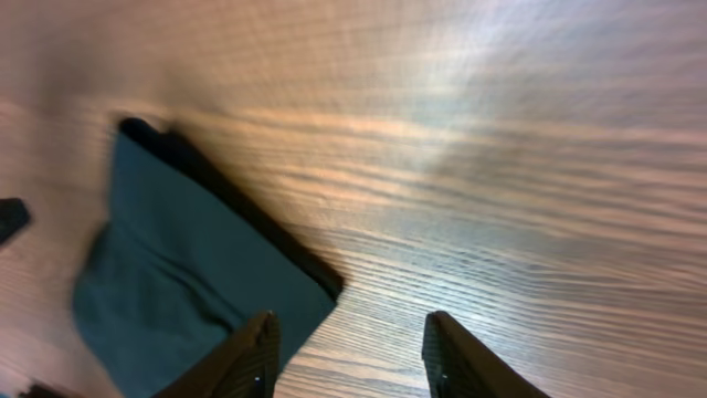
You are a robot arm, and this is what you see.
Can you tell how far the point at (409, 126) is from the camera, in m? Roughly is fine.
0.19 m from the camera.
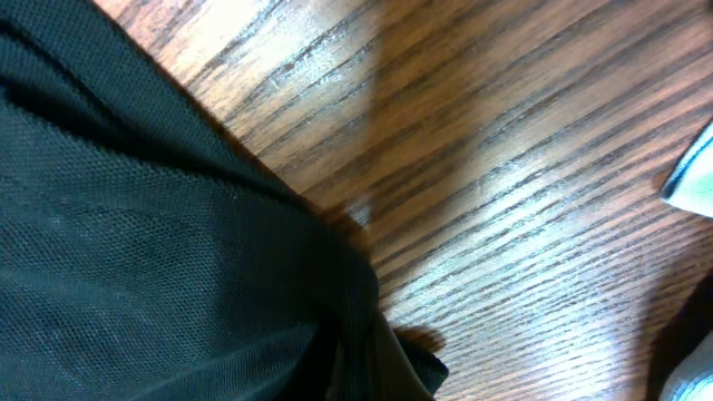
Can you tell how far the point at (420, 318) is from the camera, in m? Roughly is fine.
0.10 m from the camera.
